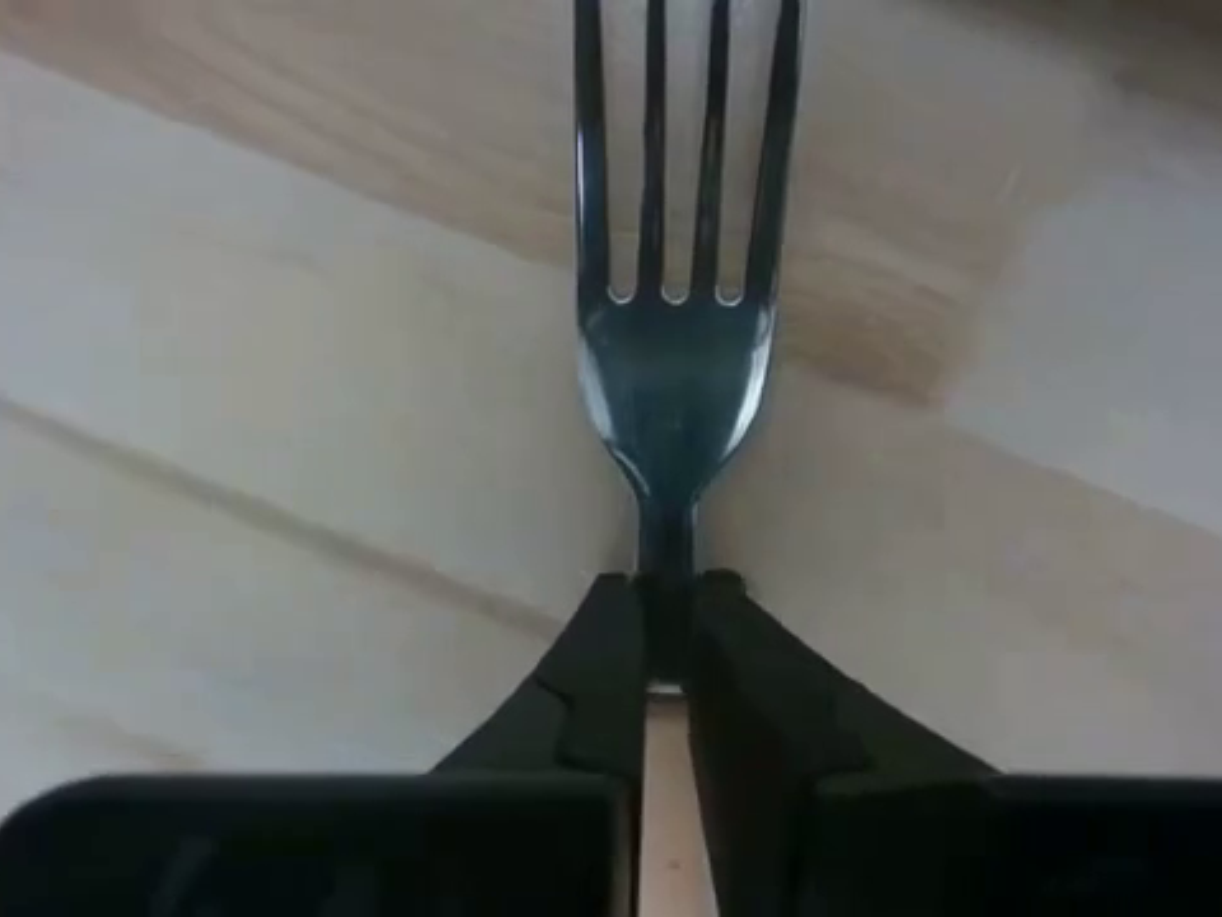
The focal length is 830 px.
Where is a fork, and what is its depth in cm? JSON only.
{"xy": [670, 347], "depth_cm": 9.9}
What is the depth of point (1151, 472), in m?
0.099
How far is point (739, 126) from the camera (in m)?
0.094
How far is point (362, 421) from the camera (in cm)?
10.7
